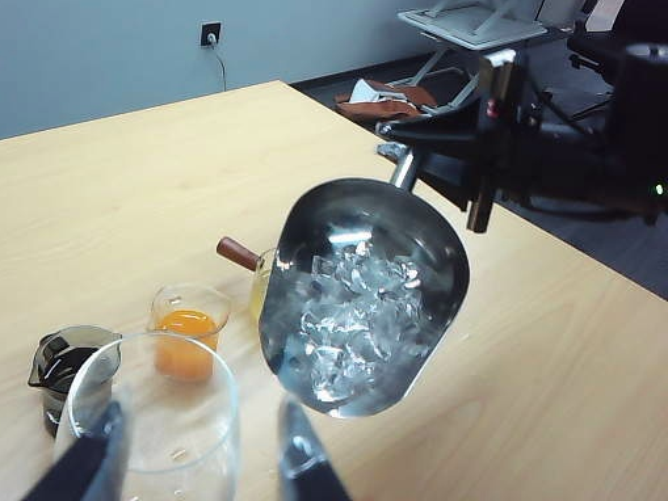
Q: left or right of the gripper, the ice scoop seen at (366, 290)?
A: right
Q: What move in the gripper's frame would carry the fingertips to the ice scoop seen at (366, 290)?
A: 7.5 cm to the right, then 16.0 cm down, then 23.4 cm forward
